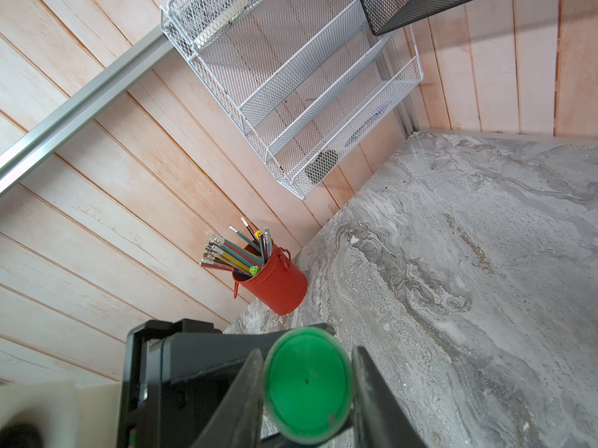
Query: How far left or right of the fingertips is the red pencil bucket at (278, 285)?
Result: 60 mm left
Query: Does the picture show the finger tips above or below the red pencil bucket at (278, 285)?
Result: below
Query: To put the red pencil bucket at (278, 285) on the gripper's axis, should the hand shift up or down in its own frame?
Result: down
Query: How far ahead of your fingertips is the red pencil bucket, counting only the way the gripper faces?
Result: around 290 mm
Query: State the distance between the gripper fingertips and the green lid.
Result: around 8 mm
